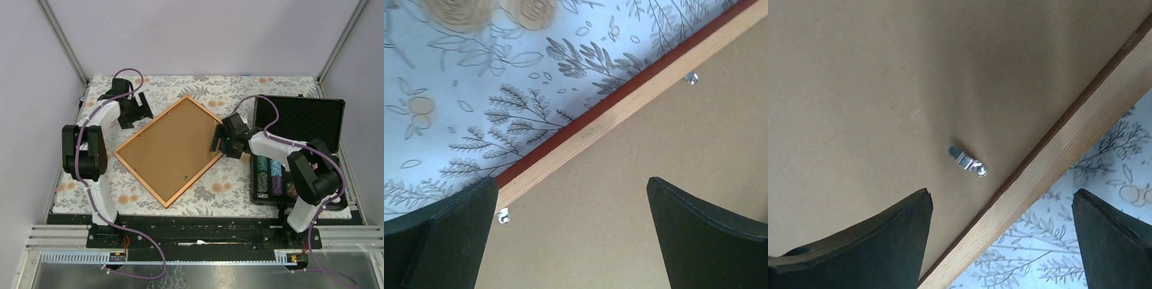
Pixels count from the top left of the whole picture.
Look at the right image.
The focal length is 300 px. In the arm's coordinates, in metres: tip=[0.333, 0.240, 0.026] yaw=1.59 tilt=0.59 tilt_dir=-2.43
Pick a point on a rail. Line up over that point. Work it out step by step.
Rail: at (1095, 120)
Going straight down, the gripper lands at: (1010, 184)
Error right in the picture ≈ 0.039 m
Error up in the picture ≈ 0.039 m
Picture right, in the arm's axes = (cos(yaw), sin(yaw)) = (cos(1.59), sin(1.59)) = (-0.019, 1.000)
Picture up, in the arm's axes = (-sin(yaw), cos(yaw)) = (-1.000, -0.019)
Move = error right × picture right + error up × picture up = 0.039 × (-0.019, 1.000) + 0.039 × (-1.000, -0.019) = (-0.040, 0.038) m
Target = tip + move = (0.333, 0.240) + (-0.040, 0.038) = (0.293, 0.278) m
Length of the move = √((-0.040)² + 0.038²) = 0.055 m
Lined up before the move (within 0.02 m)? 0.055 ≥ 0.02, so no
